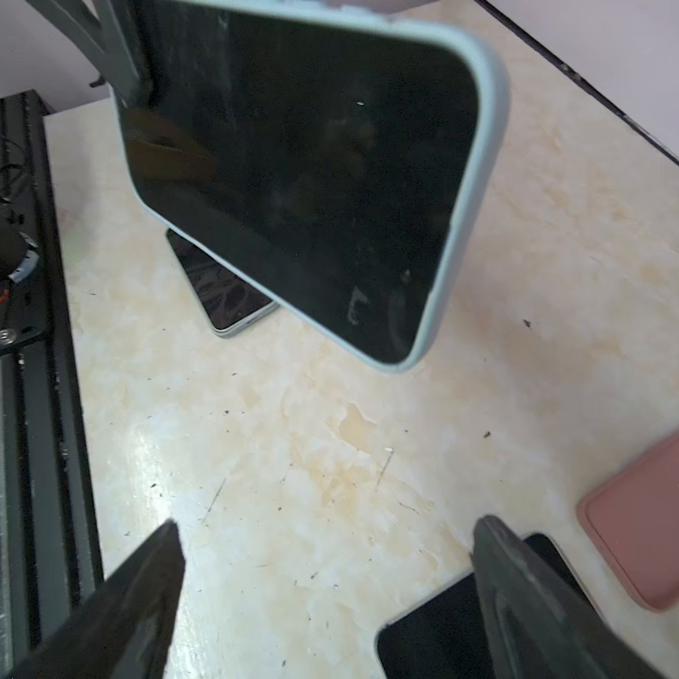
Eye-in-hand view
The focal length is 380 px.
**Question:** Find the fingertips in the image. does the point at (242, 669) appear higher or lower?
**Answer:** lower

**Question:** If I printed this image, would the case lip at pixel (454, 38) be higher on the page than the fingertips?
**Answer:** yes

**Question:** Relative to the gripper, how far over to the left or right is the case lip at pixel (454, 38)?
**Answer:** 0.021m to the right

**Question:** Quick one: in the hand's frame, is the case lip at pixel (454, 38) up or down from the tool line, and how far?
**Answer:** 0.100m up

